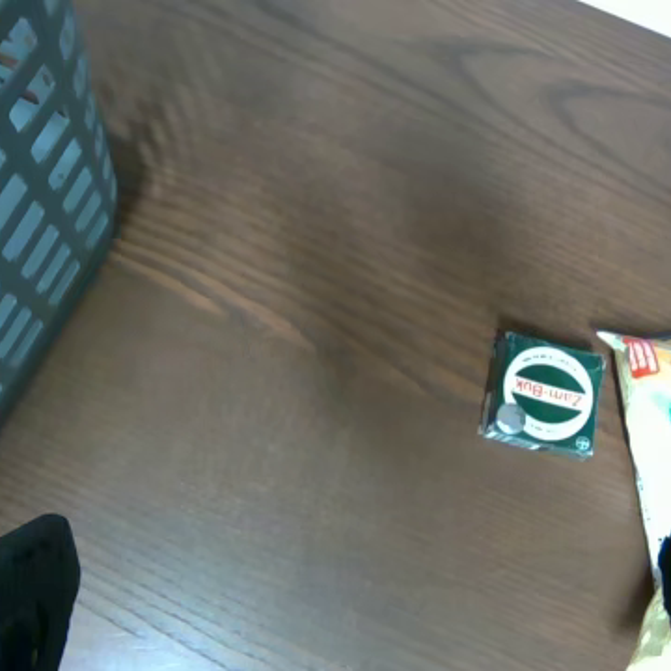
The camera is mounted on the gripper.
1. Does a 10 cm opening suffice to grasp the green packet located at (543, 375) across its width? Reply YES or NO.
YES.
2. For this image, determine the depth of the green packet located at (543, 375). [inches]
~14.1 in.
